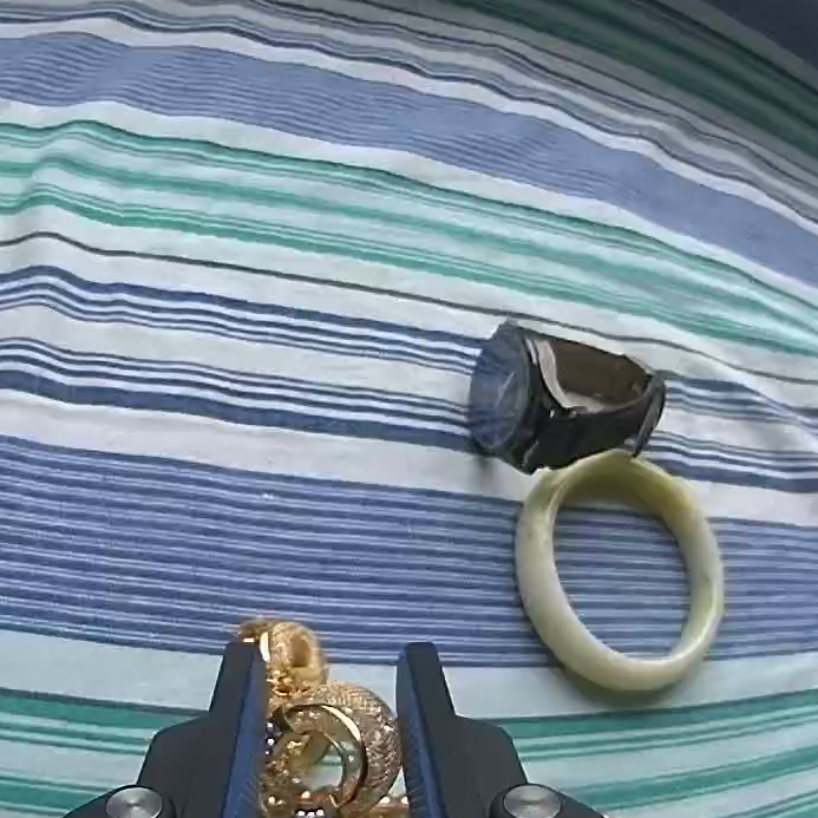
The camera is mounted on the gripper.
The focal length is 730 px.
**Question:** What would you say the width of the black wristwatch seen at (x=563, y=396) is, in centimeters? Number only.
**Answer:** 4

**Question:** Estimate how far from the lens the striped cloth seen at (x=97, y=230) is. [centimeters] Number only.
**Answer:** 22

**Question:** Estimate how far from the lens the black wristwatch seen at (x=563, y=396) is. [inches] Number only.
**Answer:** 7

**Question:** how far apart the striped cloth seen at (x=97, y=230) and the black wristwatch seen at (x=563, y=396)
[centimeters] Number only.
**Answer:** 15

